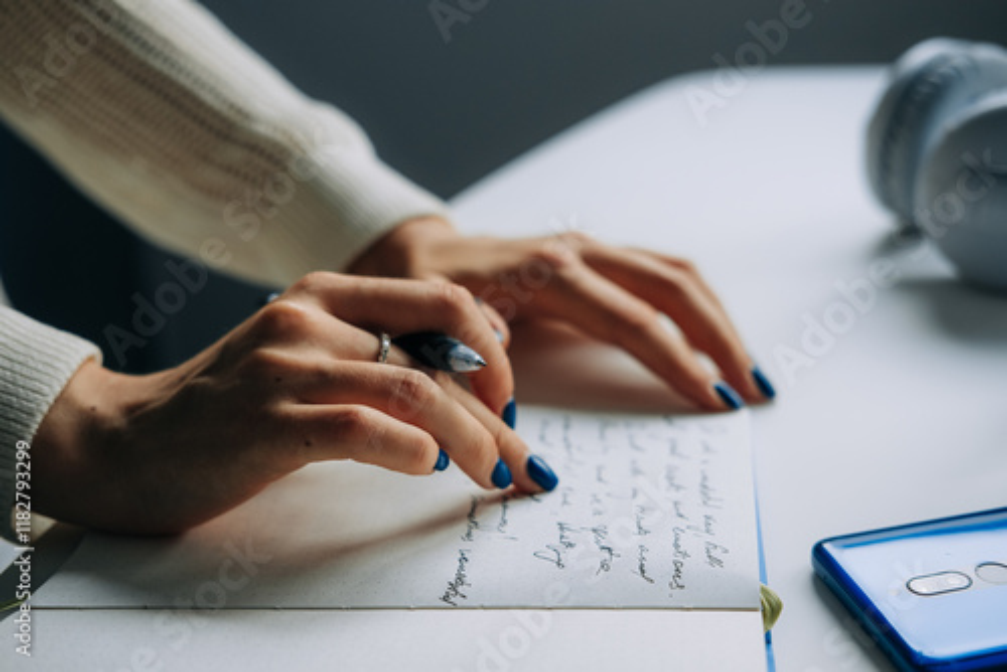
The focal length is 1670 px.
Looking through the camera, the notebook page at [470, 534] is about 49.1cm away.
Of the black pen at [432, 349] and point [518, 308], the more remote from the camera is point [518, 308].
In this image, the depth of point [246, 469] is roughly 49.2cm.
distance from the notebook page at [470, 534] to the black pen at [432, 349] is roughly 6.6cm
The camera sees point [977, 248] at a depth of 64.6cm.
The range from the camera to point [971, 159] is 63.3cm.
